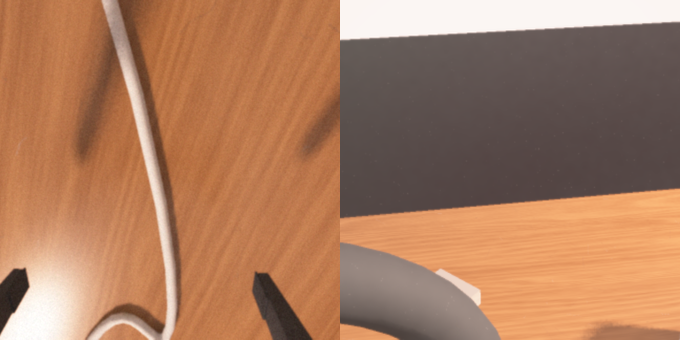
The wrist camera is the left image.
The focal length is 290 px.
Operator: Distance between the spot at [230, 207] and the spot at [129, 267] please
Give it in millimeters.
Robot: 70 mm
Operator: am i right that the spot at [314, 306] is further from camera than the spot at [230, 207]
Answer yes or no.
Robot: yes
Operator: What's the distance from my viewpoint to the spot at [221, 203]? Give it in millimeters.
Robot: 158 mm
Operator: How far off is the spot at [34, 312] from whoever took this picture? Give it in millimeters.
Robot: 184 mm
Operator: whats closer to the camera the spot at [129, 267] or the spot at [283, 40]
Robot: the spot at [283, 40]
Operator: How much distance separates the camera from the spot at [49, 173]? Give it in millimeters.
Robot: 147 mm
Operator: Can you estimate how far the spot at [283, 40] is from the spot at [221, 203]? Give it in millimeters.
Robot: 82 mm
